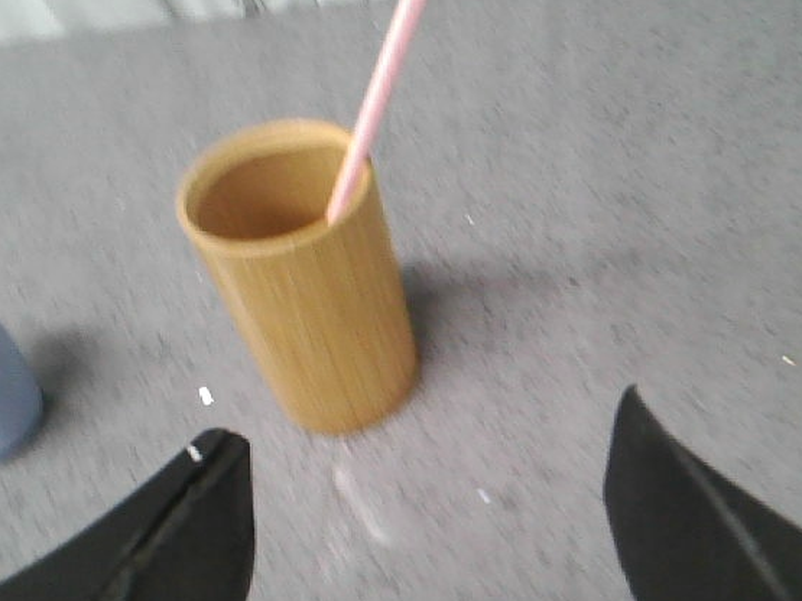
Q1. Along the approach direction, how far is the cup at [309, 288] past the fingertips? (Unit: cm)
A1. 16.0 centimetres

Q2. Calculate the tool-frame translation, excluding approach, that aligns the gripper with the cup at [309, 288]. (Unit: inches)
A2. 1.7 inches to the left, then 1.2 inches down

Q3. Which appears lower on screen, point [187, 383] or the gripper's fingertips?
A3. the gripper's fingertips

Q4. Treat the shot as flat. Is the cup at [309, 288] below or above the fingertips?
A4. above

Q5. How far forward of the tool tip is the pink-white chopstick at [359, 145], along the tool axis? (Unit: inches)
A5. 7.2 inches

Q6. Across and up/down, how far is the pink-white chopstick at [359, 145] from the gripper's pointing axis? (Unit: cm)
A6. 2.4 centimetres to the left, then 2.2 centimetres up

